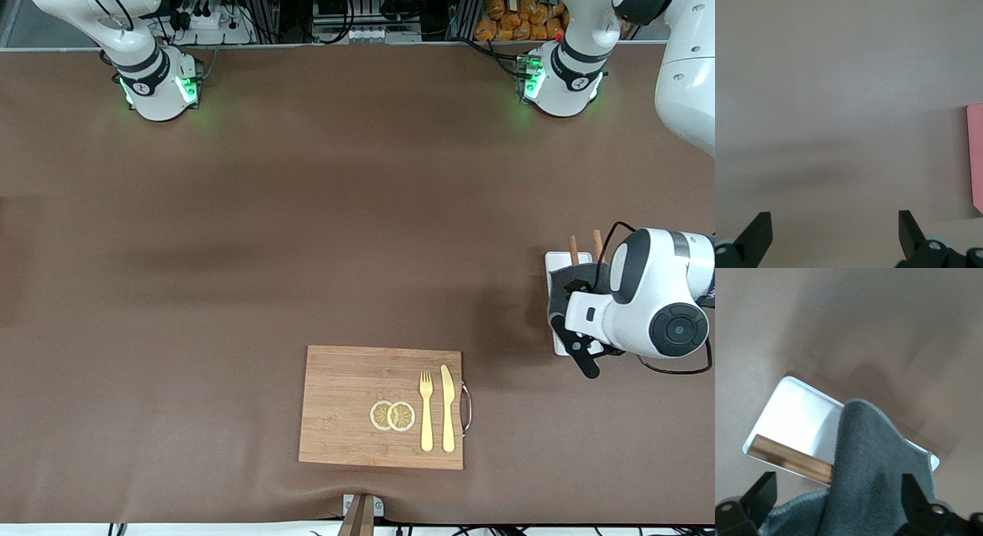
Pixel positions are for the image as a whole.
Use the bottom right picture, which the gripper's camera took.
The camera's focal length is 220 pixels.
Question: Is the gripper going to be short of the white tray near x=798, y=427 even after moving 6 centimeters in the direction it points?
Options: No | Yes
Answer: Yes

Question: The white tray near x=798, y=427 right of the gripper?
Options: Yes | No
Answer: No

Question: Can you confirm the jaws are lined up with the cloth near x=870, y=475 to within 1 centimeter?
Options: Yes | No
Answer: No

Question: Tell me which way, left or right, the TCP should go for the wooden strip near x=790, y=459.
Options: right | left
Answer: left

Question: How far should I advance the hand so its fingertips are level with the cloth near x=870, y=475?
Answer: 0.5 centimeters

